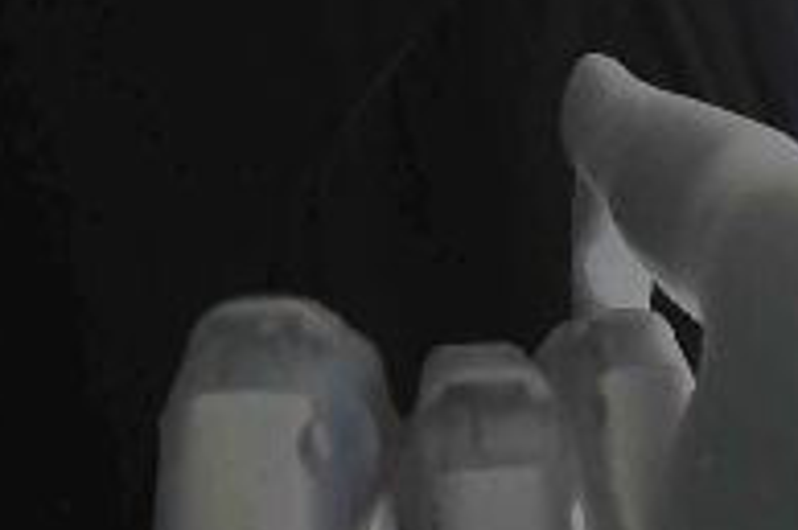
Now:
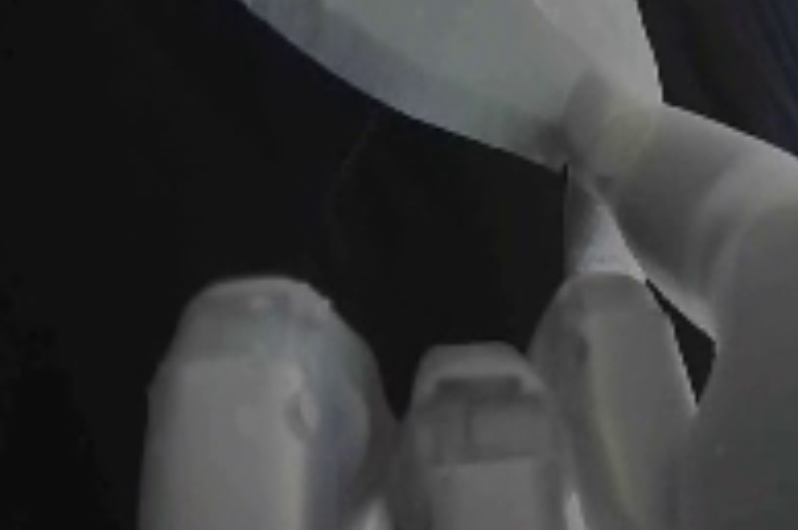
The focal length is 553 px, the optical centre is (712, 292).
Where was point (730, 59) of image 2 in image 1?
[780, 56]
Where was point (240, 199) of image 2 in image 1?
[262, 113]
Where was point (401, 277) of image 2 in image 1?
[418, 220]
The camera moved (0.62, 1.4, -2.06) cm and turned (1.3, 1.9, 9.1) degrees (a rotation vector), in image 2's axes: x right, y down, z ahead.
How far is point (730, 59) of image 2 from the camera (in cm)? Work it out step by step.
Same point in image 1: (780, 56)
Lens distortion: too large to triangulate
Depth by eye: about 121.0 cm
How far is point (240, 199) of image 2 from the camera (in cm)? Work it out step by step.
Same point in image 1: (262, 113)
Lens distortion: too large to triangulate
Depth by eye: about 37.0 cm
